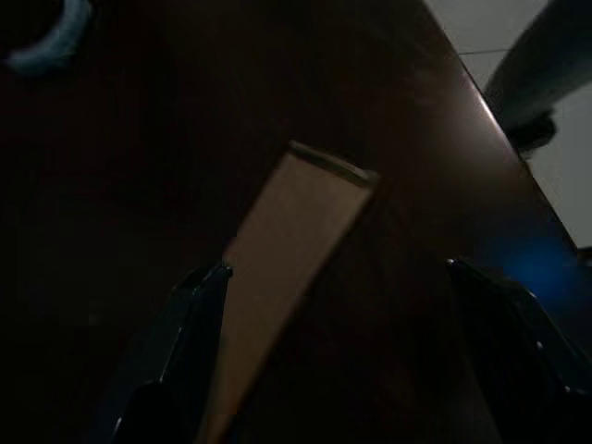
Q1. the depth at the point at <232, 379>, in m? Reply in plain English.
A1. From where the picture was taken, the point at <232, 379> is about 0.136 m away.

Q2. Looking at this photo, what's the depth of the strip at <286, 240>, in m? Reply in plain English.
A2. From where the picture was taken, the strip at <286, 240> is about 0.149 m away.

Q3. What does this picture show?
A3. It shows a dim, close view of a robot gripper's black fingers over a dark glossy surface with a long, flat brown object on it.

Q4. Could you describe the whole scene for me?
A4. A long, flat brownish piece with a thin band across its far end lies on a dark, shiny surface, with two black gripper fingers on either side in the foreground. The lighting is very dim, and a pale tiled floor shows past the edge of the surface at the upper right. A blurry bluish-grey curved object sits in the upper left corner.

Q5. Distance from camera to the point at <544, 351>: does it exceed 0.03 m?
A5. yep

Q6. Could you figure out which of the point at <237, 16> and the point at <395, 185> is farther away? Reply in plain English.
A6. Comparing how far the point at <237, 16> and the point at <395, 185> are from the camera, the farther is the point at <237, 16>.

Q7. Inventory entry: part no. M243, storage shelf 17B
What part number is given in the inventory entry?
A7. M243

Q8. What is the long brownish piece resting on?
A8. A dark, shiny surface

